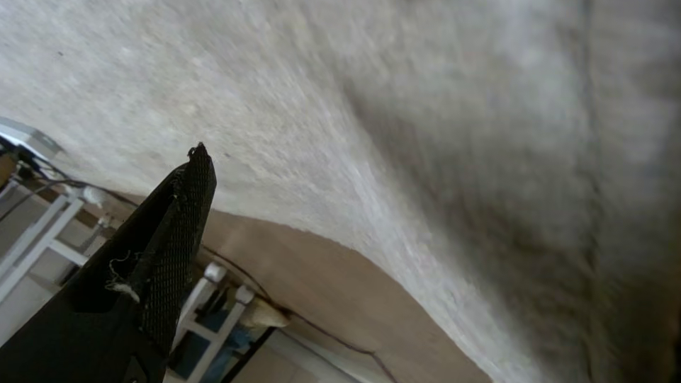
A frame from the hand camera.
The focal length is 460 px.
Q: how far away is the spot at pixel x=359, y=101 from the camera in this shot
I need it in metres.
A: Maybe 0.192m.
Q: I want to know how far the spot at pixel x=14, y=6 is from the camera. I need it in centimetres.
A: It's 32.2cm away.
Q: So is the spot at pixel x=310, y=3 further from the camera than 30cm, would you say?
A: nope
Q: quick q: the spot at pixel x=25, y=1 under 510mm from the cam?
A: yep
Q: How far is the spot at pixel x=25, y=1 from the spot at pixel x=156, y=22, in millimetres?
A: Approximately 125mm.
